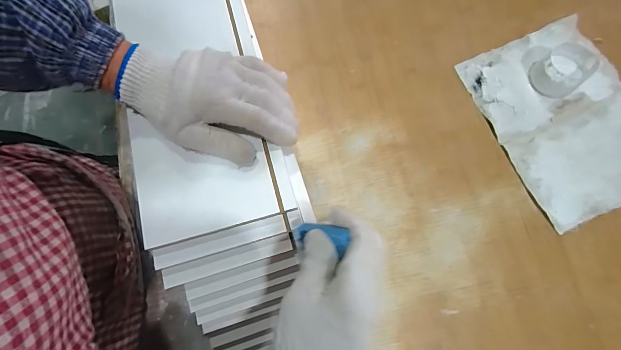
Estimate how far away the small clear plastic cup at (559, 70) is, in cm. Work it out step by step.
Endpoints: (534, 90), (591, 51)
Real size ≈ 9.7 cm
Apparent size = sqrt((591 - 534)^2 + (90 - 51)^2) = 69 px
Focal length ≈ 330 px
Distance = focal length * real size / apparent size = 330 * 9.7 / 69 = 46.4 cm
